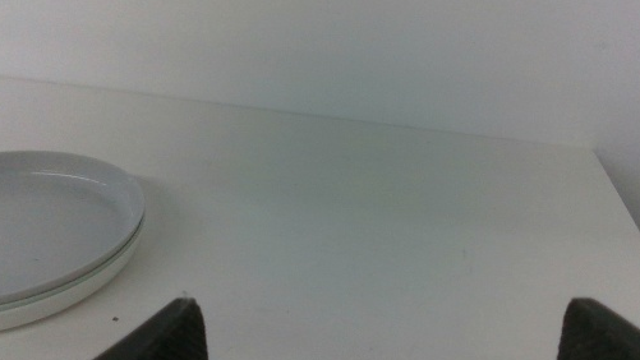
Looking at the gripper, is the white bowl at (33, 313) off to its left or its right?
left
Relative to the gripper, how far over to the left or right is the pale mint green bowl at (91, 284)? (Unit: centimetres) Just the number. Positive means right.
-16.7
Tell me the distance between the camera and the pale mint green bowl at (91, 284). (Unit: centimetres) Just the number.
35.4
